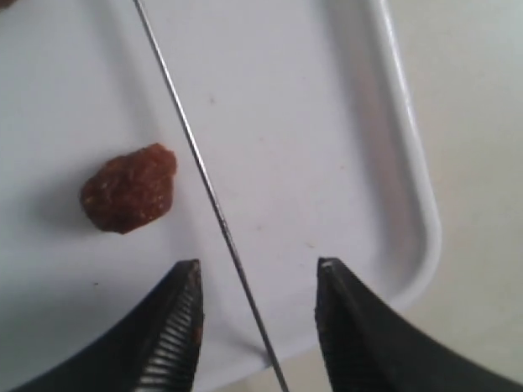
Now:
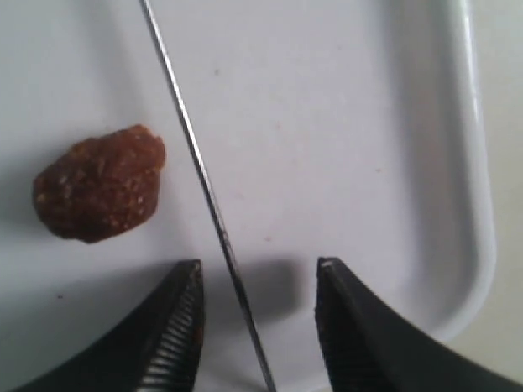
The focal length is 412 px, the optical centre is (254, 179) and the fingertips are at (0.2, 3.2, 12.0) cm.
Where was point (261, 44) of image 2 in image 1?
[245, 75]
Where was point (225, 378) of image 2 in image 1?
[230, 343]
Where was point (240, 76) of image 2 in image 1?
[231, 100]
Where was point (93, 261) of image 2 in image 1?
[125, 250]
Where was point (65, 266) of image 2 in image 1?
[102, 256]
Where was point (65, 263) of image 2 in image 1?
[102, 253]
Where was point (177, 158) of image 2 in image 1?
[185, 166]
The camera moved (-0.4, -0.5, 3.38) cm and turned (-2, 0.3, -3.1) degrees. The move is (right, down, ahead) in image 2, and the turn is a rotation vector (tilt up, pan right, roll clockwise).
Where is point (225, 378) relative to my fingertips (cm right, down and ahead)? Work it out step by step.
In image 1: (230, 343)
Lens distortion: small
With the camera's turn undone = (230, 343) rotated by (2, -0.3, 3.1) degrees = (220, 325)
Disparity in y = 325 − 378 = -53 px
Pixels from centre = 325 − 179 = 146 px
Depth = (focal length × move down − pixels from centre × move ahead) ÷ disparity = (412 × (-0.5) − 146 × 3.38) ÷ (-53) = (-206 − 493.48) ÷ (-53) = -699.48 ÷ (-53) = 13.2 cm
Right of the camera = (x − centre x) × depth ÷ focal length = (225 − 254) × 13.2 ÷ 412 = -0.9 cm
Down from the camera = (y − centre y) × depth ÷ focal length = (378 − 179) × 13.2 ÷ 412 = 6.4 cm
From the fingertips = (right, down, depth) − fingertips = (-0.9, 6.4, 13.2) − (0.2, 3.2, 12.0) = (-1.1, 3.2, 1.2) cm
Is that point where the fingertips would close? no
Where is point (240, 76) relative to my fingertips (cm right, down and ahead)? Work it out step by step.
In image 1: (231, 100)
Lens distortion: small
With the camera's turn undone = (231, 100) rotated by (2, -0.3, 3.1) degrees = (233, 84)
Disparity in y = 84 − 76 = 8 px, too small to triangulate
Estimated depth ≈ 10.7 cm
Right of the camera = (x − centre x) × depth ÷ focal length = (240 − 254) × 10.7 ÷ 412 = -0.4 cm
Down from the camera = (y − centre y) × depth ÷ focal length = (76 − 179) × 10.7 ÷ 412 = -2.7 cm
From the fingertips = (right, down, depth) − fingertips = (-0.4, -2.7, 10.7) − (0.2, 3.2, 12.0) = (-0.6, -5.9, -1.3) cm
Is that point where the fingertips would close? no
